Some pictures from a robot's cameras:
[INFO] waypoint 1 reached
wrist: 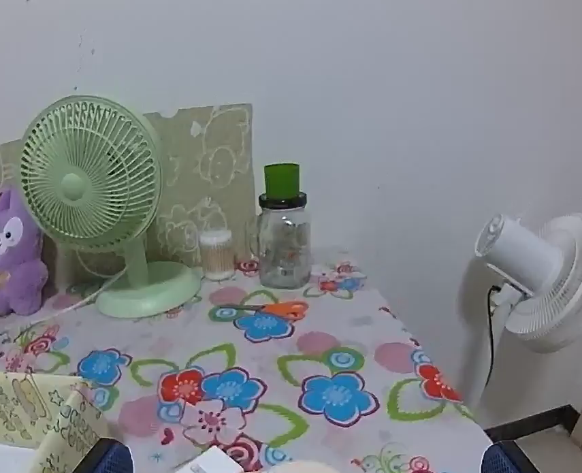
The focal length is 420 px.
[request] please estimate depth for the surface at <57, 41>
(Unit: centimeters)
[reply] 59.0
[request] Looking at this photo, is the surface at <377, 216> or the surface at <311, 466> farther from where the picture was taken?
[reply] surface at <377, 216>
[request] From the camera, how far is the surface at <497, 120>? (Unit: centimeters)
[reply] 77.1
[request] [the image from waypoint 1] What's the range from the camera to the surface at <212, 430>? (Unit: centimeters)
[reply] 36.1
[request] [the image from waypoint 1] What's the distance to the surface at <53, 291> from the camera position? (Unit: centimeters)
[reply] 68.7
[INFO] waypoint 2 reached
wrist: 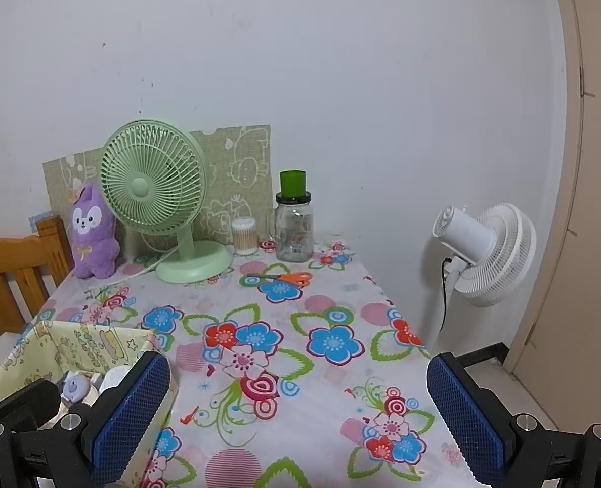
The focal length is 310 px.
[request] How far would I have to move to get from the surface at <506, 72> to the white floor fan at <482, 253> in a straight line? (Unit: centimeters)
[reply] 58.8
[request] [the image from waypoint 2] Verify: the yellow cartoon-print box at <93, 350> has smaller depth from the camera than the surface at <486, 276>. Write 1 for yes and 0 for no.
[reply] 1
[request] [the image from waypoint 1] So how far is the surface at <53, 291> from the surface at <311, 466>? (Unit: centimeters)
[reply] 60.5
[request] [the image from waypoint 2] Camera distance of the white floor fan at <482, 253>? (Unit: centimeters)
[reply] 69.2
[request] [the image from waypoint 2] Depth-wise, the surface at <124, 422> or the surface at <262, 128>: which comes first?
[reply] surface at <124, 422>
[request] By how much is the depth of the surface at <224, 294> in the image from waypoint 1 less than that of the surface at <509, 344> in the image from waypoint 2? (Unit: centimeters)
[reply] 53.2
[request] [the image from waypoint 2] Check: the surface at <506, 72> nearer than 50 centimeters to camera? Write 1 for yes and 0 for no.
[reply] 0
